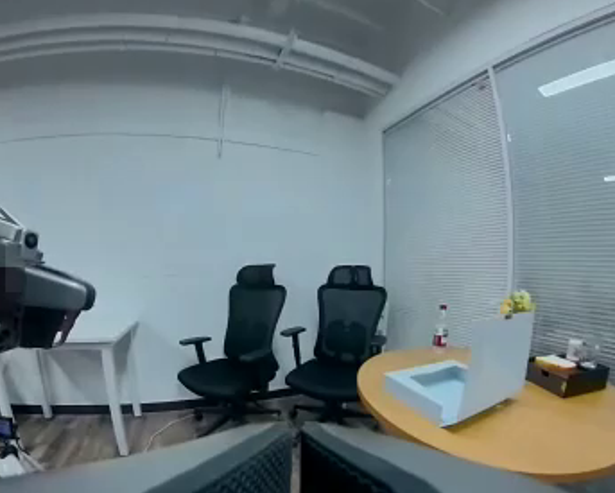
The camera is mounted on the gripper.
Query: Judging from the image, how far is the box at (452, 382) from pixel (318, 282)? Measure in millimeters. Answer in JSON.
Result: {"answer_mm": 1578}
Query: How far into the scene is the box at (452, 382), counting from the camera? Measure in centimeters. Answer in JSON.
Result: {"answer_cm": 78.0}
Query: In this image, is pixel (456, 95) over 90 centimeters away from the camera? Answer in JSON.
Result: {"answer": true}
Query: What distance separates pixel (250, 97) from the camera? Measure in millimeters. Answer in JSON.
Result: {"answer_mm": 2243}
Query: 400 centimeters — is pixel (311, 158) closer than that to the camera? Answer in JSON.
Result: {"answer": true}
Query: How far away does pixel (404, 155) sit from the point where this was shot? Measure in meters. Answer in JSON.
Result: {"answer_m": 2.130}
